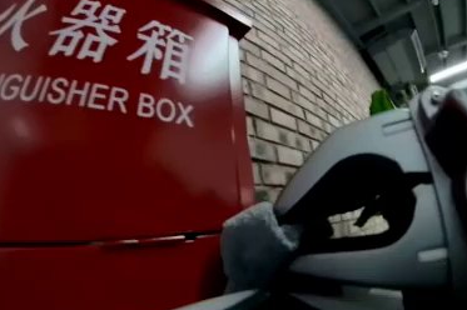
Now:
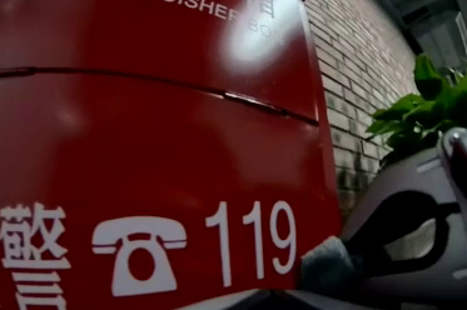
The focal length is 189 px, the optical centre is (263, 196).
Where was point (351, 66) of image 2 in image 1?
[305, 94]
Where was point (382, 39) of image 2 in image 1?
[339, 60]
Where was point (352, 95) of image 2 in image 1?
[306, 126]
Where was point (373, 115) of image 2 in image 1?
hidden
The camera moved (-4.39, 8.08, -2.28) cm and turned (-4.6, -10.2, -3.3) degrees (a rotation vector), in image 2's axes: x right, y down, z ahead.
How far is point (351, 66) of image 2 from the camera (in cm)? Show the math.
Same point in image 1: (305, 94)
Lens distortion: too large to triangulate
Estimated depth ≈ 62.7 cm
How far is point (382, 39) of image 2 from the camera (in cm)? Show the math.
Same point in image 1: (339, 60)
Lens distortion: too large to triangulate
Estimated depth ≈ 102.0 cm
